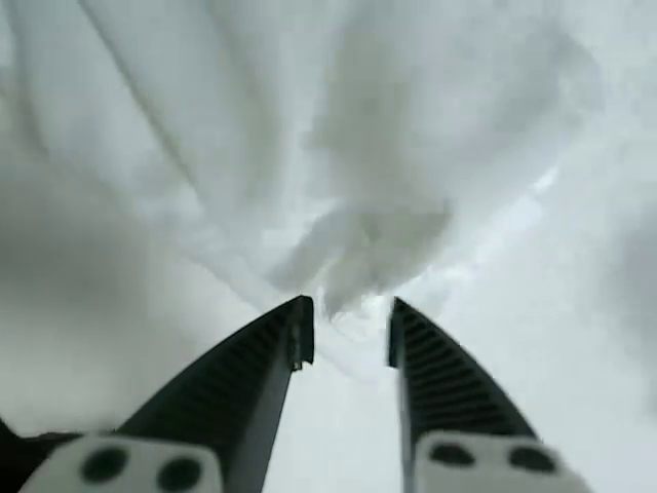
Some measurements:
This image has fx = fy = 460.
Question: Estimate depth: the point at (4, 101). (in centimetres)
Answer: 15.4cm

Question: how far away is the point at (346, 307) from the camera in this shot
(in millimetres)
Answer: 186mm

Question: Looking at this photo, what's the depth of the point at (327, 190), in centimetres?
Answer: 16.9cm

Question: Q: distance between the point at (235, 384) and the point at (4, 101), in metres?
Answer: 0.132m

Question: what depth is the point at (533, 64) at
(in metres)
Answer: 0.158m

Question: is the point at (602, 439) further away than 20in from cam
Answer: Nope

